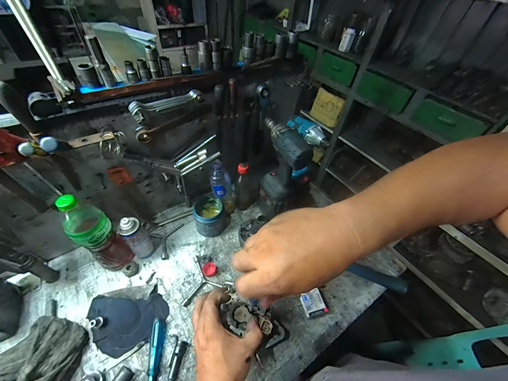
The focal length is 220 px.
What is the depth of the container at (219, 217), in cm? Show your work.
Edges: (210, 195), (210, 237)
Real size parallel to the image plane ≈ 13.5 cm
Apparent size = 237 - 195 = 42 px
Distance = focal length * real size / apparent size = 220 * 13.5 / 42 = 70.7 cm
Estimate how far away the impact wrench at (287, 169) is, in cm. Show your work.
Edges: (279, 123), (270, 218)
Real size parallel to the image plane ≈ 27.0 cm
Apparent size = sqrt((279 - 270)^2 + (218 - 123)^2) = 95 px
Distance = focal length * real size / apparent size = 220 * 27.0 / 95 = 62.5 cm
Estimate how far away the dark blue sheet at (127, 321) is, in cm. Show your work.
Edges: (92, 341), (165, 300)
Real size parallel to the image plane ≈ 20.6 cm
Apparent size = sqrt((165 - 92)^2 + (341 - 300)^2) = 84 px
Distance = focal length * real size / apparent size = 220 * 20.6 / 84 = 54.0 cm
